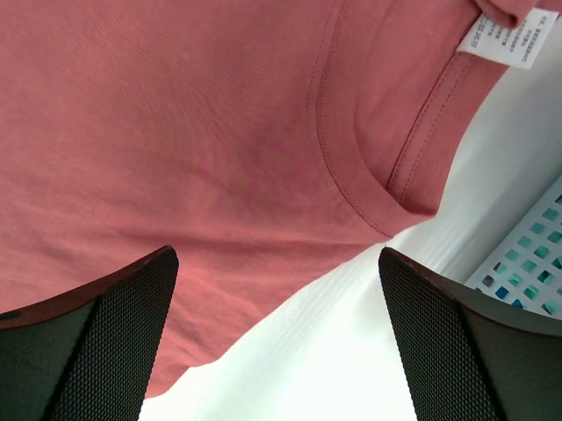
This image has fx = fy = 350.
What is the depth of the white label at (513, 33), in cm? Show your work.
Actual size ≈ 3.2 cm
Edges: (475, 22), (543, 42)
Apparent size = sqrt((543 - 475)^2 + (42 - 22)^2) = 71 px
Distance from the camera = focal length * actual size / apparent size = 350 * 3.2 / 71 = 15.8 cm
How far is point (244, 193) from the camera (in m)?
0.17
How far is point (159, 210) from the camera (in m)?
0.17
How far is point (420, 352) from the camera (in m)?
0.10
